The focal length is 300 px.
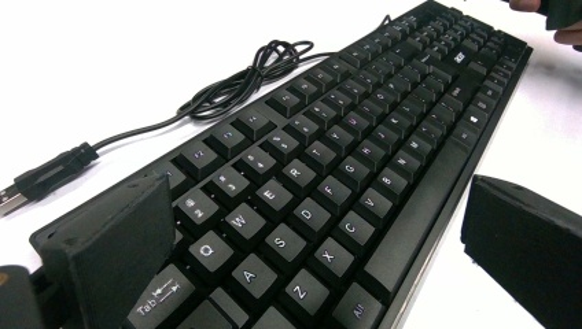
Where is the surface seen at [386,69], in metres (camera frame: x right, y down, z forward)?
(0.073, -0.073, 0.228)

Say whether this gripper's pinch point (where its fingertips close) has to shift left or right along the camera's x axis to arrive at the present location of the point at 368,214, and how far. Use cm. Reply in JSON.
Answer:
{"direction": "right", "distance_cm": 2.8}

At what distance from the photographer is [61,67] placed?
0.201m

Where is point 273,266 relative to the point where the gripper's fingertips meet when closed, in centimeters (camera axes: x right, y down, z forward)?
(-1.7, 3.5, 0.9)

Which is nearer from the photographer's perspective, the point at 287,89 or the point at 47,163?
the point at 47,163

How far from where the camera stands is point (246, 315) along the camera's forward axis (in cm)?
10.8

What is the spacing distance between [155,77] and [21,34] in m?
0.106

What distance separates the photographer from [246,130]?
0.541 ft

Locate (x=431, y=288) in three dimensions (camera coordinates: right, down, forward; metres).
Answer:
(0.068, 0.060, 0.143)

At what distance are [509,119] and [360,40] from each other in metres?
0.140

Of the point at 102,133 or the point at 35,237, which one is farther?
the point at 102,133

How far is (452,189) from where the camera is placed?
0.558 feet

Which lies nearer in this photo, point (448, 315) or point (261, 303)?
point (261, 303)

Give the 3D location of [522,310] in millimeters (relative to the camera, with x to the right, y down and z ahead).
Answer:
(112, 71, 143)

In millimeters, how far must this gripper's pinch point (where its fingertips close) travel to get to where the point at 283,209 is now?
30

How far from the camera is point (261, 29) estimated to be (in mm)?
279

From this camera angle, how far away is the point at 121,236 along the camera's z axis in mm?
63

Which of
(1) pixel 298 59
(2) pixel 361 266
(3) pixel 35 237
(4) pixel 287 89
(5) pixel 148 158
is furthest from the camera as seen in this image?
(1) pixel 298 59

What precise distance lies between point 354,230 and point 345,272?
21 millimetres

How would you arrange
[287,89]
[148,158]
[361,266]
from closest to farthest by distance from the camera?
[361,266]
[148,158]
[287,89]

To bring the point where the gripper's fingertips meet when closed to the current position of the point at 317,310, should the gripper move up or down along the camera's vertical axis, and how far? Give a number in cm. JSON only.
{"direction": "down", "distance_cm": 4.8}

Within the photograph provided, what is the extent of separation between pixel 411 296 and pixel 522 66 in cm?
28.1

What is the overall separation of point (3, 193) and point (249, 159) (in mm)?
111

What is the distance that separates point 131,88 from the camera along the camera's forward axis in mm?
200

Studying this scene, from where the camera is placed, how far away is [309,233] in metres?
0.134

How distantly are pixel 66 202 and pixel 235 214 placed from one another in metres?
0.084

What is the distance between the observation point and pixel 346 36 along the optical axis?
0.958 ft
